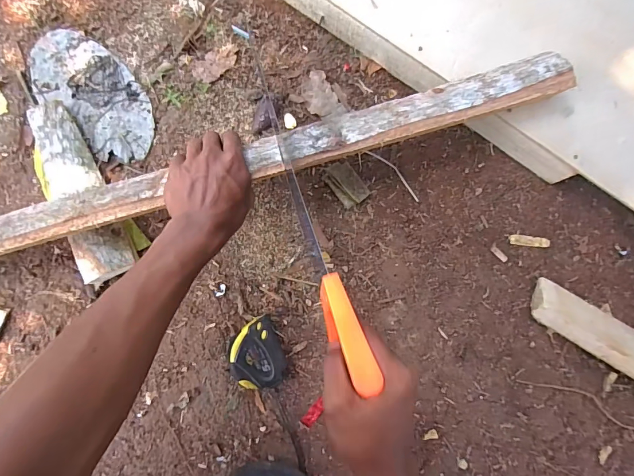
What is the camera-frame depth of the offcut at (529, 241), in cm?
51.5
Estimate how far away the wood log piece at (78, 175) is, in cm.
46.7
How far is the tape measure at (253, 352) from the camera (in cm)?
45.9
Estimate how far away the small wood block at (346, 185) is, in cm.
49.5
